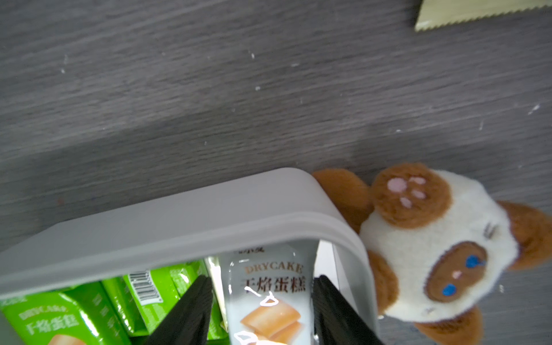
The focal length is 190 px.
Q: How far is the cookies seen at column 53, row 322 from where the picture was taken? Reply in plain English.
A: Relative to the camera, the cookies seen at column 53, row 322 sits at a depth of 0.101 metres.
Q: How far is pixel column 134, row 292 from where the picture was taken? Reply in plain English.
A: Relative to the camera, pixel column 134, row 292 sits at a depth of 0.112 metres.
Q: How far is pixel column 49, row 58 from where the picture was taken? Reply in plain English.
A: Relative to the camera, pixel column 49, row 58 sits at a depth of 0.101 metres.
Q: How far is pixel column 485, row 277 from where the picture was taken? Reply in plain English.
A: Relative to the camera, pixel column 485, row 277 sits at a depth of 0.084 metres.
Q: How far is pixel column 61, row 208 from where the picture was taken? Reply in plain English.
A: Relative to the camera, pixel column 61, row 208 sits at a depth of 0.123 metres.
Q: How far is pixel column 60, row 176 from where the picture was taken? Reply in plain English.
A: Relative to the camera, pixel column 60, row 176 sits at a depth of 0.118 metres.
